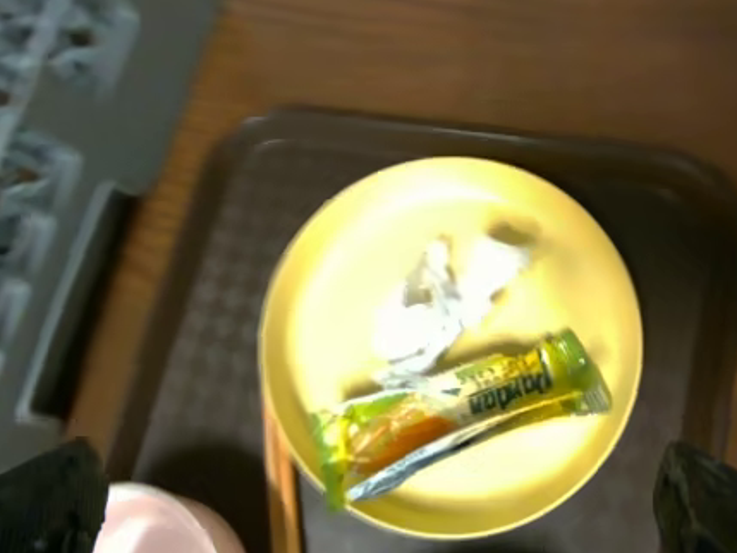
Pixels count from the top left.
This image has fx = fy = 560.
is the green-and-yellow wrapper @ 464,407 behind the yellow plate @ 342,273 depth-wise No.
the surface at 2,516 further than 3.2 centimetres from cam Yes.
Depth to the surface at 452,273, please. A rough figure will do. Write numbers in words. Twenty-eight centimetres.
